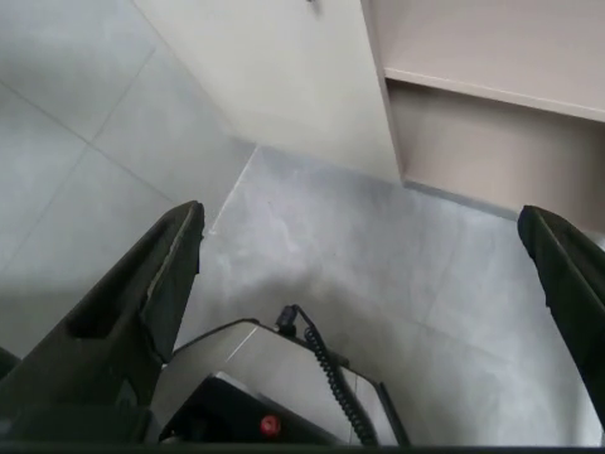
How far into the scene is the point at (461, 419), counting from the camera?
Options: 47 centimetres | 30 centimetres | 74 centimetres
74 centimetres

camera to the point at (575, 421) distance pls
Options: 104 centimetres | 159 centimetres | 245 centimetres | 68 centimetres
68 centimetres

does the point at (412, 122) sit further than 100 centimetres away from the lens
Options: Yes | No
No

